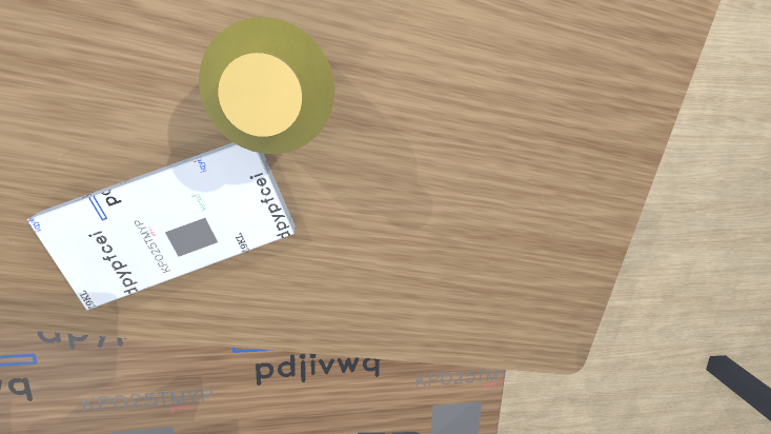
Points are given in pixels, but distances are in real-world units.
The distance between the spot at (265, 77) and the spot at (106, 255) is 186 mm.
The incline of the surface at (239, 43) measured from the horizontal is 57 deg.
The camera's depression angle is 70 deg.
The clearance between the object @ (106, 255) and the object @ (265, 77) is 8 mm.
